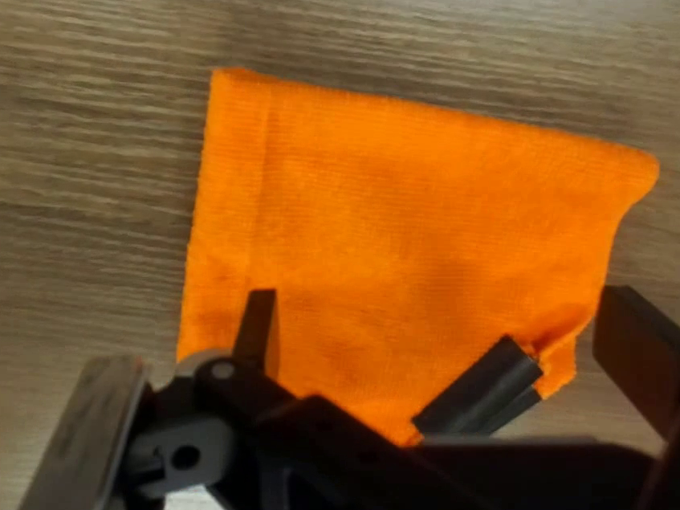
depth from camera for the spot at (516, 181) 195 mm.
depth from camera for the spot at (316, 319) 206 mm.
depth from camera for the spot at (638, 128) 214 mm.
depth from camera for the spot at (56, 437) 96 mm.
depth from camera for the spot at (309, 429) 90 mm.
